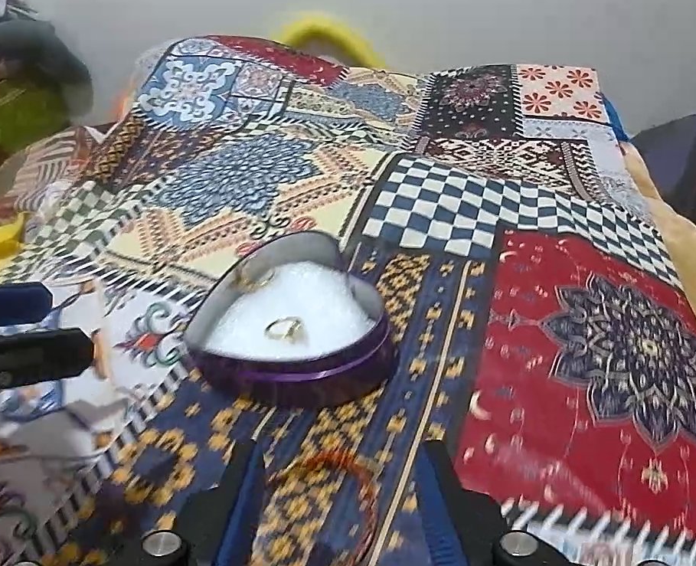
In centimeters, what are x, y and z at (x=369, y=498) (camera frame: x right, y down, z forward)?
(0.9, 8.4, 17.3)

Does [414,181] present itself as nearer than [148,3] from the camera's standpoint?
Yes

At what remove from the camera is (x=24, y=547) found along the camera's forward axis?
14.6 centimetres

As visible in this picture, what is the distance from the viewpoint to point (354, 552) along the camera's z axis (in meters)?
0.155

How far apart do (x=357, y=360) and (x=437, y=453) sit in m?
0.100

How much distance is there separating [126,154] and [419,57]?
1.040 meters

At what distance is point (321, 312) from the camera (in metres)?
0.240

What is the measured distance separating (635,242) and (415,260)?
20.3 cm

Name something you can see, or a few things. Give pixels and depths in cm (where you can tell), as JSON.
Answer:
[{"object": "purple heart-shaped box", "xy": [303, 380], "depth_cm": 20.5}, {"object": "bedspread", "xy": [617, 330], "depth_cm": 22.3}, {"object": "thin red bracelet", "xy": [341, 514]}]

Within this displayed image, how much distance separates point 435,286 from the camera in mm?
266

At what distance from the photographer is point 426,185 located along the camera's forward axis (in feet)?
1.115

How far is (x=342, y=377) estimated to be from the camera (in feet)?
0.679

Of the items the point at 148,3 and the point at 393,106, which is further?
the point at 148,3

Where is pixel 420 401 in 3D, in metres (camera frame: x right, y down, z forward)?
(0.034, 0.054, 0.210)

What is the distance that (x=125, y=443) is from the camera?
0.683 feet

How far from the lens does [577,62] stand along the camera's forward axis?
118.5 cm

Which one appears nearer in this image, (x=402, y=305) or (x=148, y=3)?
(x=402, y=305)

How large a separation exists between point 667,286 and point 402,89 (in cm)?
55.1
